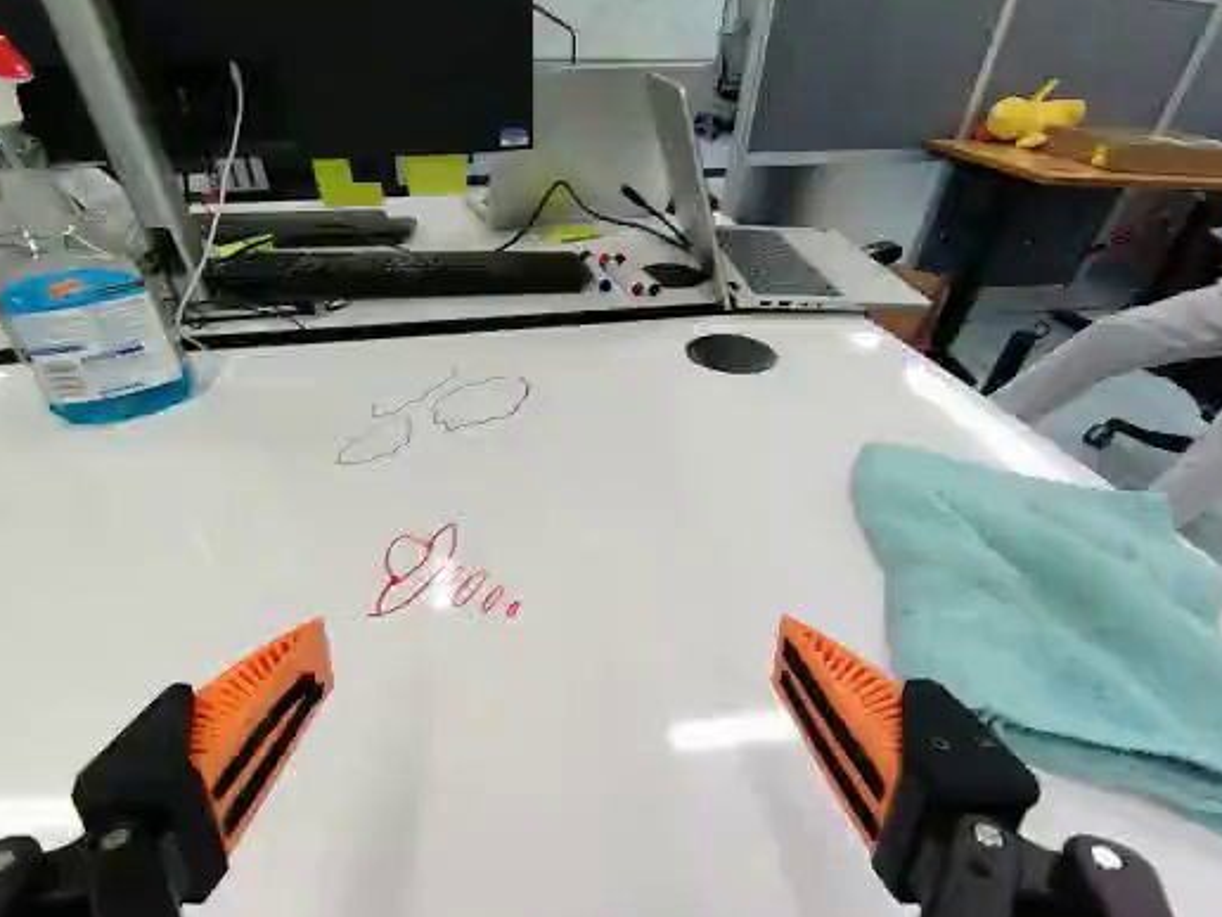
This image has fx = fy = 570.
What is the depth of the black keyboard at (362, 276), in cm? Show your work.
True size ≈ 44.2 cm
Edges: (207, 276), (590, 276)
Size in pixels = 590 - 207 = 383 px
Depth = focal length · true size / size in pixels = 570 · 44.2 / 383 = 65.8 cm
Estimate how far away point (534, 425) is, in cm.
47.1
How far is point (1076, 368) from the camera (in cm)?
143.0
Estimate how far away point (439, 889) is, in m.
0.213
